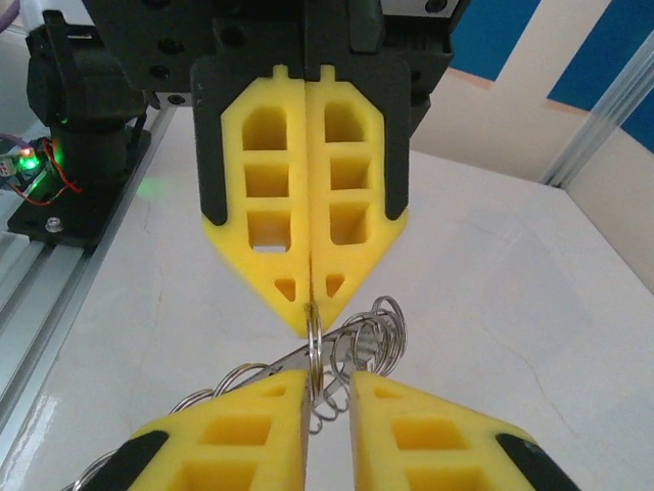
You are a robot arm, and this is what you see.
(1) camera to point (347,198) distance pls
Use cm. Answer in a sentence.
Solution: From the lens, point (347,198) is about 9.9 cm away.
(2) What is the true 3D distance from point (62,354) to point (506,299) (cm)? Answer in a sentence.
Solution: From point (62,354) to point (506,299) it is 43.4 cm.
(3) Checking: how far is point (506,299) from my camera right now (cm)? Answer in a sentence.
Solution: The camera sees point (506,299) at a depth of 46.4 cm.
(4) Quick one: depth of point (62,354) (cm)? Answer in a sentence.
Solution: From the lens, point (62,354) is about 27.1 cm away.
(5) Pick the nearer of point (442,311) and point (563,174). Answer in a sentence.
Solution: Point (442,311) and point (563,174) differ in depth, and the closer of them is point (442,311).
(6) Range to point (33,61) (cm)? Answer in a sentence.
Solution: Along the camera's viewing axis, point (33,61) is 30.4 cm out.
